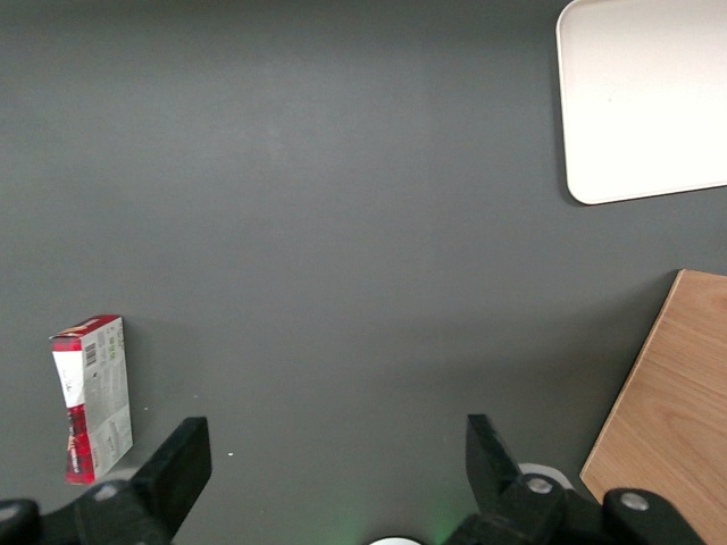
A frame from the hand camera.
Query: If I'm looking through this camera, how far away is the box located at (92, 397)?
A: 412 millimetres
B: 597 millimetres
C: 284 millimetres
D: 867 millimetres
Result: B
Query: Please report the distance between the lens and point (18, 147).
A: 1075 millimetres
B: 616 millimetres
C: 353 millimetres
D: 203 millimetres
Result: B
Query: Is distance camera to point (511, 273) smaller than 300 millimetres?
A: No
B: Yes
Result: A
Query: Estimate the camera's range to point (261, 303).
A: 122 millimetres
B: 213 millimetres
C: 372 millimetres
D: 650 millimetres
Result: D
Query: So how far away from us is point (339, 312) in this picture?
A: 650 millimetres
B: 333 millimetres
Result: A
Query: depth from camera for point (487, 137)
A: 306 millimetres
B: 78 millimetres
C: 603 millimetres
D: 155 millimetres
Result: C
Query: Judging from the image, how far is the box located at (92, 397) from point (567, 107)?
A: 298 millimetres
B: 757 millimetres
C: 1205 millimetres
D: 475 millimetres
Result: B
